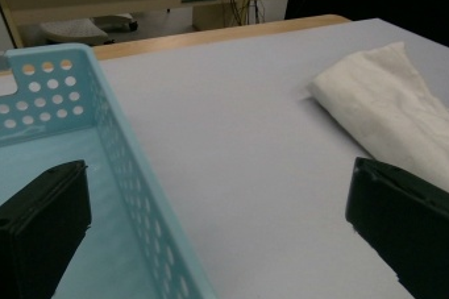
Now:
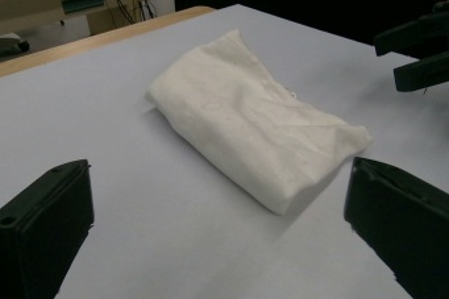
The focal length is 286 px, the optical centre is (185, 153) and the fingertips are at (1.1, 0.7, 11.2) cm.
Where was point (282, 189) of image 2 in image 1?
out of view
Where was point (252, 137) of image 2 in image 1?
[421, 135]
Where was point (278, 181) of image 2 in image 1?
[447, 176]
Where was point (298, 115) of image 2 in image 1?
out of view
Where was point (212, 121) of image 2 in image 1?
[381, 116]
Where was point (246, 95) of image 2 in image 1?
[403, 102]
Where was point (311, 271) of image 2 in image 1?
out of view
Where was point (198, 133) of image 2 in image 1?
[362, 124]
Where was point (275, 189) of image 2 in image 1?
[444, 182]
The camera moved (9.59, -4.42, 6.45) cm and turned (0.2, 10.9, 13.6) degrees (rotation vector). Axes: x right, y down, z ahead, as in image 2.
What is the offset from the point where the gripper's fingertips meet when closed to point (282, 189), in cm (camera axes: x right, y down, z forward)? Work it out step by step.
In image 1: out of view, so can't triangulate
Depth by eye: about 19.2 cm
Right of the camera = (x - centre x) * depth / focal length = (282 - 185) * 19.2 / 286 = 6.5 cm
Down from the camera = (y - centre y) * depth / focal length = (189 - 153) * 19.2 / 286 = 2.4 cm
From the fingertips = (right, down, depth) - fingertips = (6.5, 2.4, 19.2) - (1.1, 0.7, 11.2) = (5.4, 1.7, 8.0) cm
Would closing now pinch that exact spot? no
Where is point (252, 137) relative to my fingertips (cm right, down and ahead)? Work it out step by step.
In image 1: (421, 135)
Lens distortion: small
With the camera's turn undone = (421, 135) rotated by (-0.2, -10.9, -13.6) degrees = (332, 96)
Shift in x = 332 - 252 = 80 px
Pixels from centre = 332 - 185 = 147 px
Depth = (focal length * move right - pixels from centre * move ahead) / shift = (286 * 9.59 - 147 * 6.45) / 80 = (2742.74 - 948.15) / 80 = 1794.59 / 80 = 22.4 cm
Right of the camera = (x - centre x) * depth / focal length = (252 - 185) * 22.4 / 286 = 5.2 cm
Down from the camera = (y - centre y) * depth / focal length = (137 - 153) * 22.4 / 286 = -1.3 cm
From the fingertips = (right, down, depth) - fingertips = (5.2, -1.3, 22.4) - (1.1, 0.7, 11.2) = (4.1, -2.0, 11.2) cm
Would closing now pinch that exact spot? no
